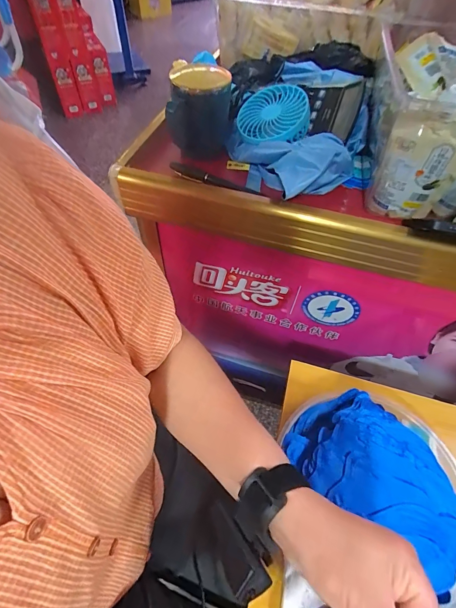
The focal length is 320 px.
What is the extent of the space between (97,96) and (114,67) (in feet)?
1.264

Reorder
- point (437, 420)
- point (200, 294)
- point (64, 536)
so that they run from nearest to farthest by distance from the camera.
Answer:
1. point (64, 536)
2. point (437, 420)
3. point (200, 294)

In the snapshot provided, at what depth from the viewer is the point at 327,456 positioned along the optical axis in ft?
1.245

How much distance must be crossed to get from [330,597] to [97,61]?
2046 millimetres

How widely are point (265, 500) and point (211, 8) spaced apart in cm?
284.3

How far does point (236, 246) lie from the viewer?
47.2cm

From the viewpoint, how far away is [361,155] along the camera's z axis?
1.612 feet

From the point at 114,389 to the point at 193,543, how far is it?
0.312 m

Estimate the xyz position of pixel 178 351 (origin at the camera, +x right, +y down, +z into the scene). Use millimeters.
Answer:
(-55, 52, 355)

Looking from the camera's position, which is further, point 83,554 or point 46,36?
point 46,36

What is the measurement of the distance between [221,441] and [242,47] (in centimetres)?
60.1

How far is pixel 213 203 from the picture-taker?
0.400m

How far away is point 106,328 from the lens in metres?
0.255

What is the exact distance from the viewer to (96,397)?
0.233 meters

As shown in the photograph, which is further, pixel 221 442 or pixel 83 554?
pixel 221 442

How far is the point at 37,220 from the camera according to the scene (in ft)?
0.675

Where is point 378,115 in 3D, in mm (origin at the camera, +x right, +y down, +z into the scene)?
(204, -257, 433)

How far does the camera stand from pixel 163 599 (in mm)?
399

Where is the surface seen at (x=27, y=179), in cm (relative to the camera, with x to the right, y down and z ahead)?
(-12.7, -7.8, 20.0)

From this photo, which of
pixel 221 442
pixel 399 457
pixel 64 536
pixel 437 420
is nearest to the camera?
pixel 64 536

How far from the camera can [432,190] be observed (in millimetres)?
365

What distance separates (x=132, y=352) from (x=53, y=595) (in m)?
0.171

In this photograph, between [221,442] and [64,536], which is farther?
[221,442]
